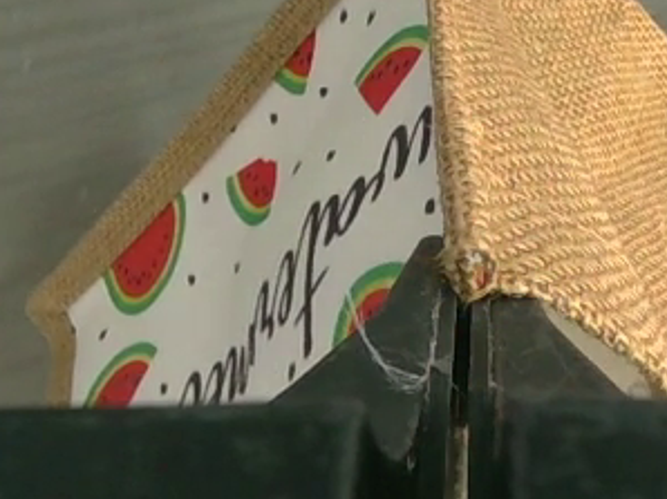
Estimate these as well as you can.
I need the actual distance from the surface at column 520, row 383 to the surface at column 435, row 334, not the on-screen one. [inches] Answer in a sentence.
The distance of the surface at column 520, row 383 from the surface at column 435, row 334 is about 0.7 in.
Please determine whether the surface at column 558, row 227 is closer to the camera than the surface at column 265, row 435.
no
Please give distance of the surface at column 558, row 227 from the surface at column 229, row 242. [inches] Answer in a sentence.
The Euclidean distance from the surface at column 558, row 227 to the surface at column 229, row 242 measures 4.3 in.
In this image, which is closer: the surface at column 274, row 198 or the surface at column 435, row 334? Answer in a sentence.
Measured from the camera, the closer of the surface at column 274, row 198 and the surface at column 435, row 334 is the surface at column 435, row 334.
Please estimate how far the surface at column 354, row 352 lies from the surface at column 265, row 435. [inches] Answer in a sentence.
The 3D distance between the surface at column 354, row 352 and the surface at column 265, row 435 comes to 2.5 in.
